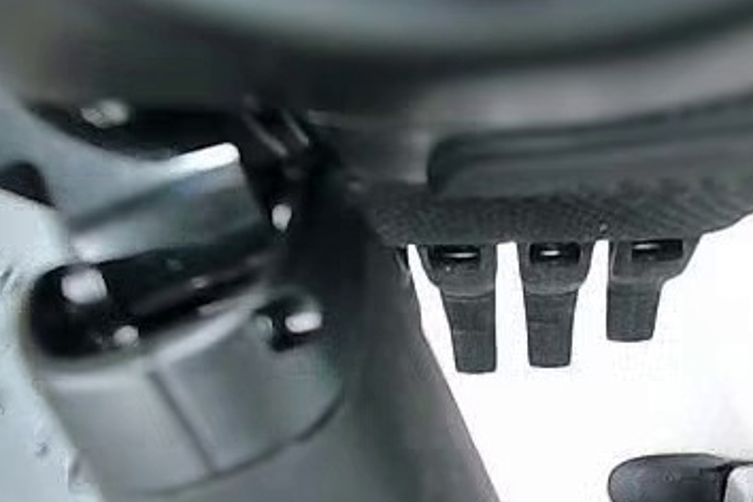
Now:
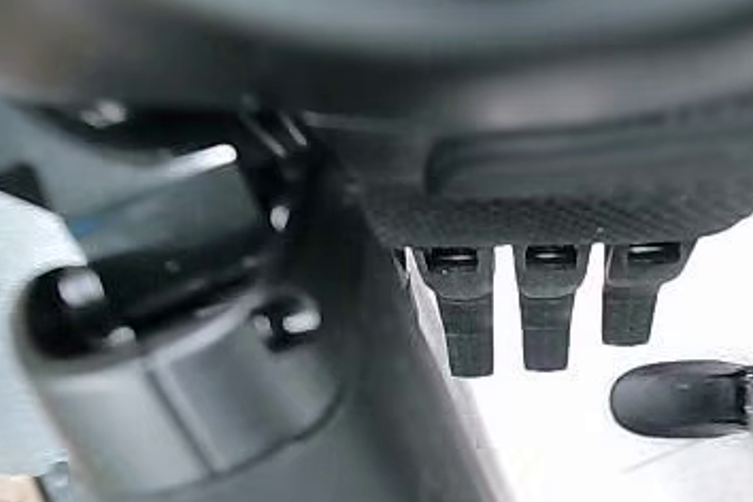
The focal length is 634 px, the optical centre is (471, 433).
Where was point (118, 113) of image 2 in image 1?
on the gripper
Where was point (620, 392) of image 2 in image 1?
[616, 480]
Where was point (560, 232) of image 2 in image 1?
on the gripper
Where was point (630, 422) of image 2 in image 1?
out of view
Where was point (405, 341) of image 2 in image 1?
on the gripper
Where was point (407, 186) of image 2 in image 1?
on the gripper
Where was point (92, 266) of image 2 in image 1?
on the gripper
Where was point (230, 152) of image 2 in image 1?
on the gripper
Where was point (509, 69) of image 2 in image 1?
on the gripper
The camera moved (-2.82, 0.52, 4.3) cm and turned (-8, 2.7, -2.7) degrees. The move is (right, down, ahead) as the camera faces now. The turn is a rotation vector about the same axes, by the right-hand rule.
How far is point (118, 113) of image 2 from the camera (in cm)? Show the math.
In image 1: it moves with the camera, so can't triangulate
Depth by eye ≈ 5.1 cm
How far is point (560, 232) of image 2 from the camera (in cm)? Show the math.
In image 1: it moves with the camera, so can't triangulate
Depth by eye ≈ 8.7 cm
